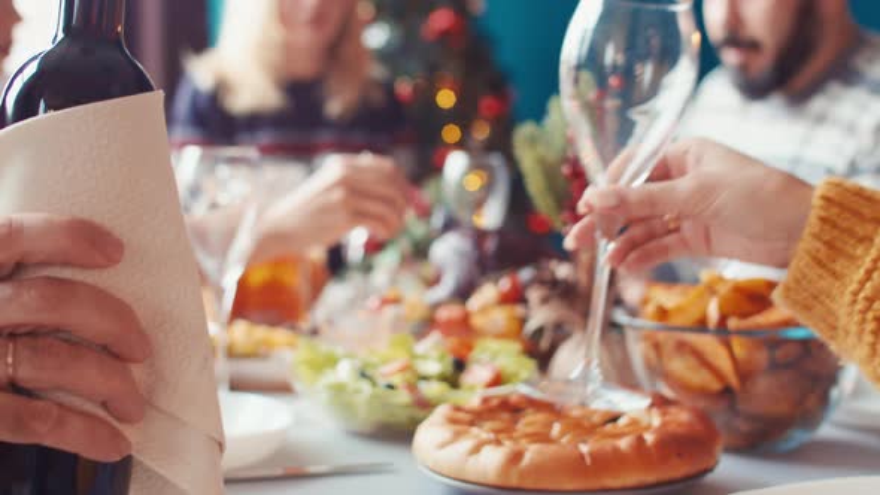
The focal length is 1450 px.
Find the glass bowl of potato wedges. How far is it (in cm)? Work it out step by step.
Position in the image: (736, 360)
Edge pixels: (619, 309), (831, 410)
Span in pixels = sqrt((831 - 619)**2 + (410 - 309)**2) = 235 px
Actual span ~ 18.4 cm
Depth = focal length * actual span / span in pixels = 1450 * 18.4 / 235 = 113.5 cm
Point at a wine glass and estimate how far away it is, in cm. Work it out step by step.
Position in the image: (222, 224)
Edge pixels: (217, 146), (225, 388)
Span in pixels = sqrt((225 - 217)**2 + (388 - 146)**2) = 242 px
Actual span ~ 21.4 cm
Depth = focal length * actual span / span in pixels = 1450 * 21.4 / 242 = 128.2 cm
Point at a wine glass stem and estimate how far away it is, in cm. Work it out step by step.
Position in the image: (597, 319)
Edge pixels: (588, 398), (604, 239)
Span in pixels = sqrt((604 - 588)**2 + (398 - 239)**2) = 160 px
Actual span ~ 11.7 cm
Depth = focal length * actual span / span in pixels = 1450 * 11.7 / 160 = 106.0 cm
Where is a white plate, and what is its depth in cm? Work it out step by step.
Position in the image: (252, 428)
Edge pixels: (236, 468), (264, 397)
Span in pixels = sqrt((264 - 236)**2 + (468 - 397)**2) = 76 px
Actual span ~ 5.9 cm
Depth = focal length * actual span / span in pixels = 1450 * 5.9 / 76 = 112.6 cm
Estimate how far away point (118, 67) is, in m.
0.813
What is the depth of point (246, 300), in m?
1.868
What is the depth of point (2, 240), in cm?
77.6
